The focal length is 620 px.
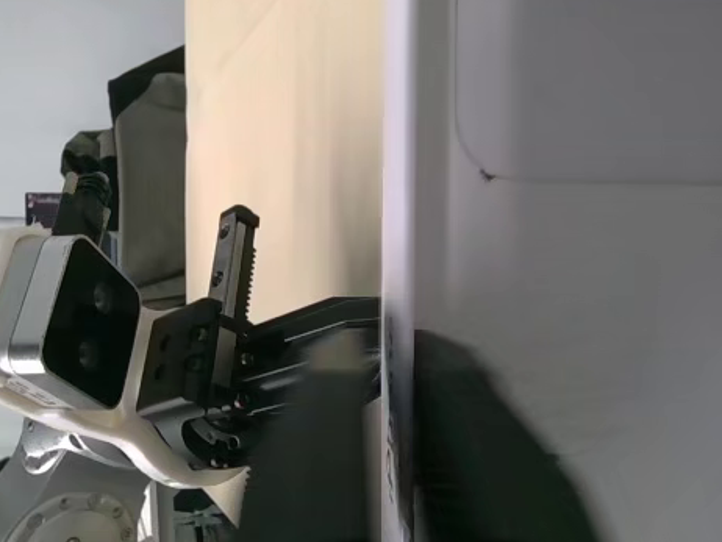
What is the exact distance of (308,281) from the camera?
384mm

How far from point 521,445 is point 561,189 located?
0.160 feet

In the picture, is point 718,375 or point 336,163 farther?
point 336,163

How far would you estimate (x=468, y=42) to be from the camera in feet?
0.335

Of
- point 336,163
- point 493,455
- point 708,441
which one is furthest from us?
point 336,163

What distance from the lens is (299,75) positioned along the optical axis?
1.270 feet

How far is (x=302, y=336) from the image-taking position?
180mm

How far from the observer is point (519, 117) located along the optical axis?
0.333 feet

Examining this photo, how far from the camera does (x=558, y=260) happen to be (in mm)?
104

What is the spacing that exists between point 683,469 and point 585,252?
0.039 meters

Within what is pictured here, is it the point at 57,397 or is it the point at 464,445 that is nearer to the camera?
the point at 464,445

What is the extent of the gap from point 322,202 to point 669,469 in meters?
0.282

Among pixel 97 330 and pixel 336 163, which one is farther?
pixel 336 163

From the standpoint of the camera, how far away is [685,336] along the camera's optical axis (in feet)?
0.344

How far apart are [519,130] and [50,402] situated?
0.143 meters

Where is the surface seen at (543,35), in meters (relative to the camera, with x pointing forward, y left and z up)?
(0.103, -0.030, 0.038)

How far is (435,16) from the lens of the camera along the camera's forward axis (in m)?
0.103

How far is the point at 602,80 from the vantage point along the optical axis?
0.104 meters

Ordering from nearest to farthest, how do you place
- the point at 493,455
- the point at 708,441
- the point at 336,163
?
the point at 493,455 < the point at 708,441 < the point at 336,163

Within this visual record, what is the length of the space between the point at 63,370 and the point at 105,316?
0.069 ft

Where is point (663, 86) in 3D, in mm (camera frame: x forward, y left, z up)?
(105, -50, 31)

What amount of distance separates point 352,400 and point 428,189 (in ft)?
0.133

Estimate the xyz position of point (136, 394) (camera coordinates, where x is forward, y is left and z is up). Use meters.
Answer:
(0.187, 0.070, -0.038)
